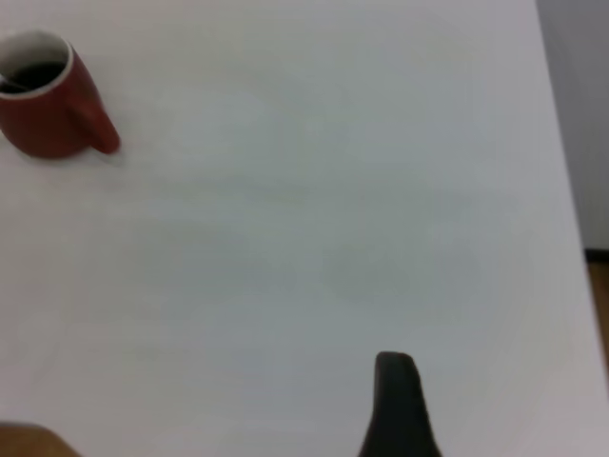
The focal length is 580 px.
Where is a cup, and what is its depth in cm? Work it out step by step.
Pixel: (48, 114)
Opposite edges: (59, 36), (59, 158)
Size in the image = 158 - 36 = 122 px
Real size ~ 11.2 cm
Depth = focal length * real size / size in the image = 580 * 11.2 / 122 = 53.2 cm
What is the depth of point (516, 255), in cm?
53.8
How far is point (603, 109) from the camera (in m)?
1.029
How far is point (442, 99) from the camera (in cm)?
62.1
